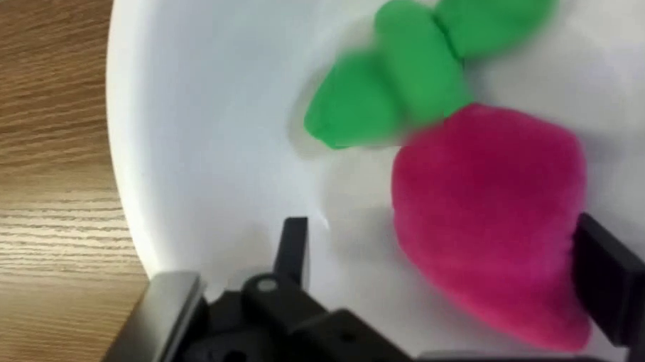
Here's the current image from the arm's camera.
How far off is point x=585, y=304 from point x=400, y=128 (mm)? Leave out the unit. 79
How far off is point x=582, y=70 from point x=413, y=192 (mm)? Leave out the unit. 66
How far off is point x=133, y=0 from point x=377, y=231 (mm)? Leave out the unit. 115
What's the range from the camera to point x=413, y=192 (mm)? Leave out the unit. 164
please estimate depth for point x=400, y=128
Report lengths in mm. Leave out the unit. 178
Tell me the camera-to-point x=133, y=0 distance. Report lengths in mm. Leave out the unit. 163
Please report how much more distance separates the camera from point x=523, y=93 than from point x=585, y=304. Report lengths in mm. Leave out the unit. 28
